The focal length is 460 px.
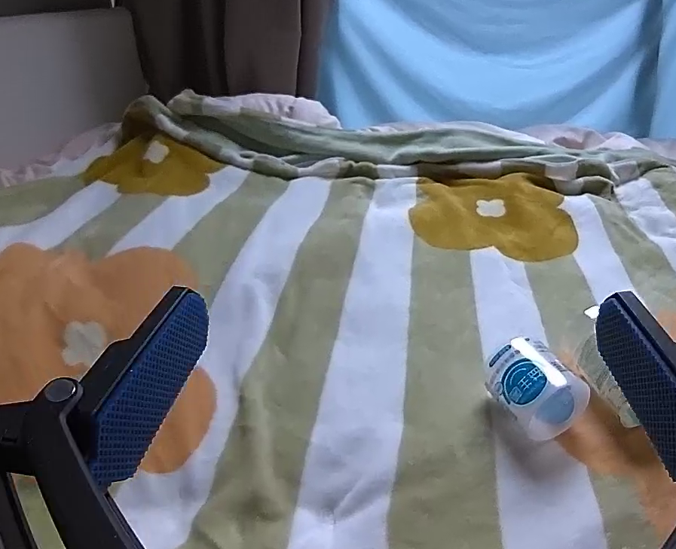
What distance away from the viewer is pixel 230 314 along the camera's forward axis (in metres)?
0.485

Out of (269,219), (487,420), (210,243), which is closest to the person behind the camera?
(487,420)

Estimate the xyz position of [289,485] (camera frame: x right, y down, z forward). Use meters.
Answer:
(-0.042, 0.168, 0.340)

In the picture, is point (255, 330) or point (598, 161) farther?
point (598, 161)

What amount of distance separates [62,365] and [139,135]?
502mm

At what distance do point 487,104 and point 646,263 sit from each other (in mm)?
705

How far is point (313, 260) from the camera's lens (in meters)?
0.578

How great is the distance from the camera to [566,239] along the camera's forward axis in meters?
0.625

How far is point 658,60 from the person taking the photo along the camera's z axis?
3.223 ft

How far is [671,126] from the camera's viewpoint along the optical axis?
1.024 metres

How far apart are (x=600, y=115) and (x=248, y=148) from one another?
971mm

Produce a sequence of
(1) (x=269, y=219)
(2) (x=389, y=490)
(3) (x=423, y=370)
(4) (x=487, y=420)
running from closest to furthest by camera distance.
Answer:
(2) (x=389, y=490) → (4) (x=487, y=420) → (3) (x=423, y=370) → (1) (x=269, y=219)

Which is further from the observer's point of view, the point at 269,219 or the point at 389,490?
the point at 269,219

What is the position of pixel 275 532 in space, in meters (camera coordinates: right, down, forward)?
(-0.050, 0.192, 0.302)

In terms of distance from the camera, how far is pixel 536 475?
0.332 metres

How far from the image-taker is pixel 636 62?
100.6 cm

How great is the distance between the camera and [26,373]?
0.350 meters

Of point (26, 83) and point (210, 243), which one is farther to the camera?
point (26, 83)

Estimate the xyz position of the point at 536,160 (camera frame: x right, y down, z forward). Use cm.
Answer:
(34.8, -19.2, 74.3)

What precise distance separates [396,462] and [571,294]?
324mm

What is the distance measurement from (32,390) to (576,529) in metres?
0.447

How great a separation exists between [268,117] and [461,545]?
28.19 inches

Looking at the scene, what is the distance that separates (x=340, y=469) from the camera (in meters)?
0.355
